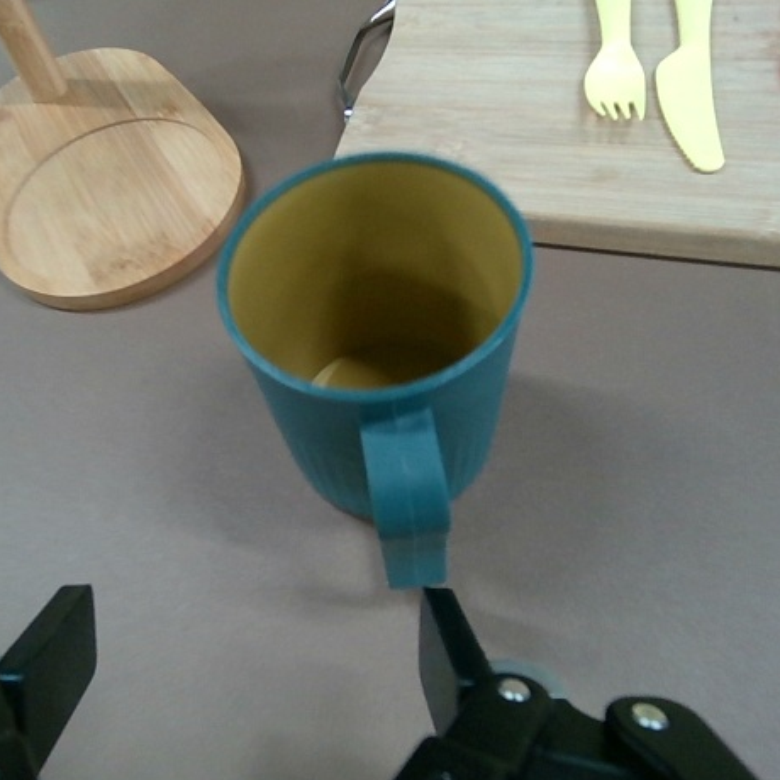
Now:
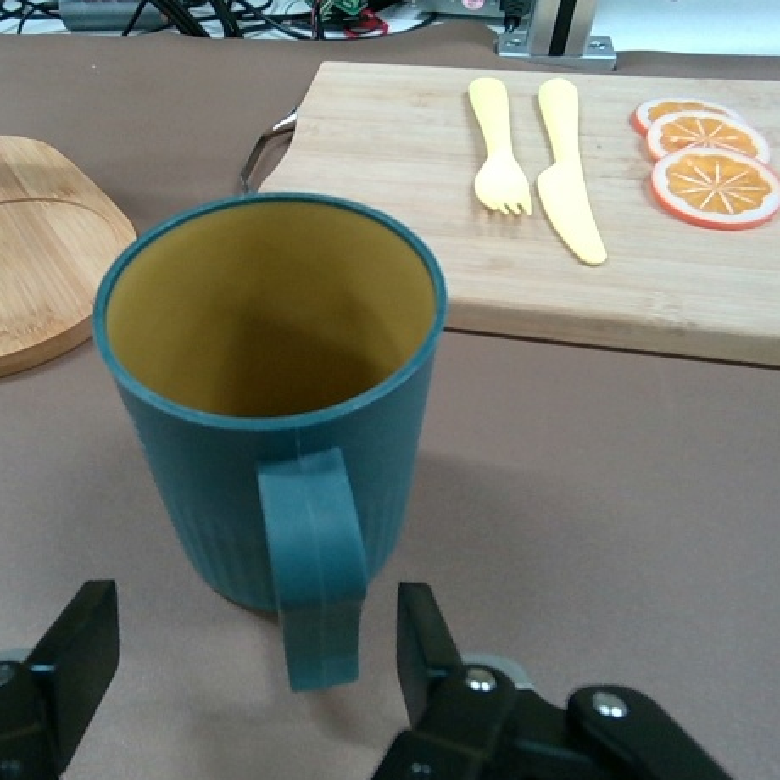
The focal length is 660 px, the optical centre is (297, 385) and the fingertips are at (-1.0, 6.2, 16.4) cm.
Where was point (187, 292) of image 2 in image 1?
[294, 246]
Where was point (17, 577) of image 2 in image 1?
[161, 482]
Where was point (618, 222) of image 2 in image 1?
[744, 118]
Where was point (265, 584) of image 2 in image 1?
[367, 502]
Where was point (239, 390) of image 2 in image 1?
[344, 327]
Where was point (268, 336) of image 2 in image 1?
[369, 276]
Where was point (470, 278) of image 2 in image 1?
[571, 193]
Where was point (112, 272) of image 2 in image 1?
[229, 242]
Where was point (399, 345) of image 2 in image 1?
[491, 293]
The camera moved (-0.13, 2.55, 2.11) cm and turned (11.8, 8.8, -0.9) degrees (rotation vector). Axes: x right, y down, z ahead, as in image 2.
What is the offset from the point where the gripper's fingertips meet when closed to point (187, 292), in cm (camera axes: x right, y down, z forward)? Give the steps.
Same point in image 1: (294, 246)
Lens distortion: small
Without the rotation = (294, 246) rotated by (-11.8, -8.8, 0.9) degrees = (194, 383)
Parallax in y = 383 − 292 = 91 px
Pixels from centre = 383 − 385 = -2 px
Depth = (focal length × move down − pixels from centre × move ahead) ÷ parallax = (660 × 2.55 − (-2) × 2.11) ÷ 91 = (1683 − (-4.22)) ÷ 91 = 1687.22 ÷ 91 = 18.5 cm
Right of the camera = (x − centre x) × depth ÷ focal length = (187 − 297) × 18.5 ÷ 660 = -3.1 cm
Down from the camera = (y − centre y) × depth ÷ focal length = (292 − 385) × 18.5 ÷ 660 = -2.6 cm
Offset = (right, down, depth) − fingertips = (-3.1, -2.6, 18.5) − (-1.0, 6.2, 16.4) = (-2.1, -8.8, 2.1) cm
Would the fingertips close on that exact spot? no
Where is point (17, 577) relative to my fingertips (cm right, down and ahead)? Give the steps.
Same point in image 1: (161, 482)
Lens distortion: small
Without the rotation = (161, 482) rotated by (-11.8, -8.8, 0.9) degrees = (37, 633)
Parallax in y = 633 − 577 = 56 px
Pixels from centre = 633 − 385 = 248 px
Depth = (focal length × move down − pixels from centre × move ahead) ÷ parallax = (660 × 2.55 − 248 × 2.11) ÷ 56 = (1683 − 523.28) ÷ 56 = 1159.72 ÷ 56 = 20.7 cm
Right of the camera = (x − centre x) × depth ÷ focal length = (17 − 297) × 20.7 ÷ 660 = -8.8 cm
Down from the camera = (y − centre y) × depth ÷ focal length = (577 − 385) × 20.7 ÷ 660 = 6.0 cm
Offset = (right, down, depth) − fingertips = (-8.8, 6.0, 20.7) − (-1.0, 6.2, 16.4) = (-7.8, -0.2, 4.3) cm
Would the fingertips close on that exact spot? no
